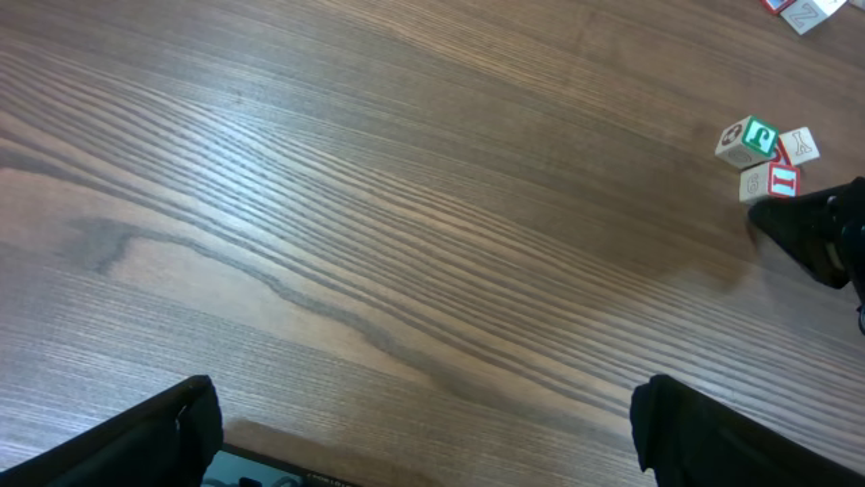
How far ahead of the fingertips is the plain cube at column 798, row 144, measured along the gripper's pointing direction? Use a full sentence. Counting only the direction the gripper points, the plain cube at column 798, row 144 is ahead of the jaw tips by 30.2cm.
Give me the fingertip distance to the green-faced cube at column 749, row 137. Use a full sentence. The separation between the fingertips and the green-faced cube at column 749, row 137 measures 40.1cm.
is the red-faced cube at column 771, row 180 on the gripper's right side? Yes
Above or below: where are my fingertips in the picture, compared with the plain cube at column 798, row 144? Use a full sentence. In the picture, the fingertips are below the plain cube at column 798, row 144.
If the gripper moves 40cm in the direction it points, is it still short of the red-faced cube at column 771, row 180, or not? No
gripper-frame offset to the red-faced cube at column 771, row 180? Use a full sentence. In the end effector's own frame, reaching the red-faced cube at column 771, row 180 takes a move of 28.0cm right, 3.9cm down and 27.8cm forward.
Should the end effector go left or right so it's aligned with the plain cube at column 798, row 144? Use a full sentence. To grasp the plain cube at column 798, row 144, the jaws have to slide right.
